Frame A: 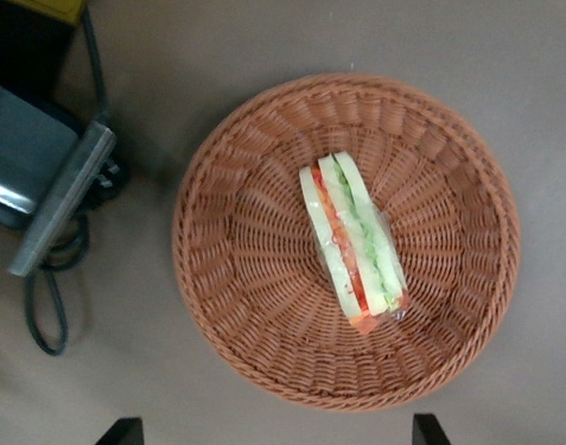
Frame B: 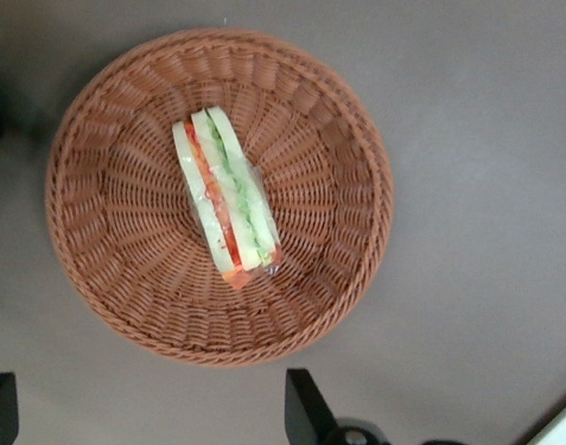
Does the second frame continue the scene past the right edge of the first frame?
Yes

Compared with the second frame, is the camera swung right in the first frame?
No

